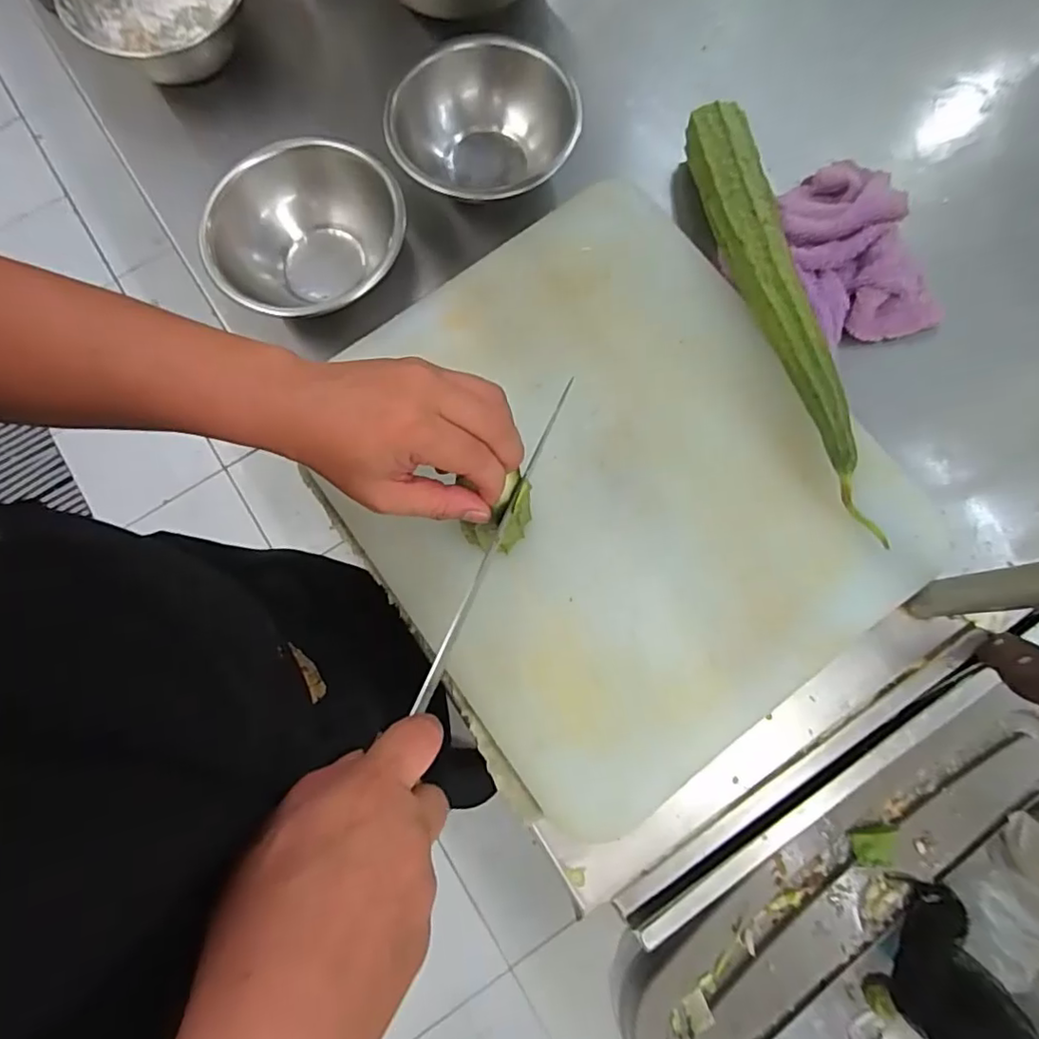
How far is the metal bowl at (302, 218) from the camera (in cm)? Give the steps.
Endpoints: (199, 227), (407, 227)
Real size ≈ 16.6 cm
Apparent size = 407 − 199 = 208 px
Focal length ≈ 590 px
Distance = focal length × real size / apparent size = 590 × 16.6 / 208 = 47.1 cm
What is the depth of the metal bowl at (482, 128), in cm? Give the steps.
Endpoints: (383, 117), (582, 117)
Real size ≈ 16.6 cm
Apparent size = 582 − 383 = 199 px
Distance = focal length × real size / apparent size = 590 × 16.6 / 199 = 49.2 cm
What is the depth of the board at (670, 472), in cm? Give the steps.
Endpoints: (426, 296), (773, 712)
Real size ≈ 39.6 cm
Apparent size = √((773 − 426)² + (712 − 296)²) = 542 px
Distance = focal length × real size / apparent size = 590 × 39.6 / 542 = 43.1 cm
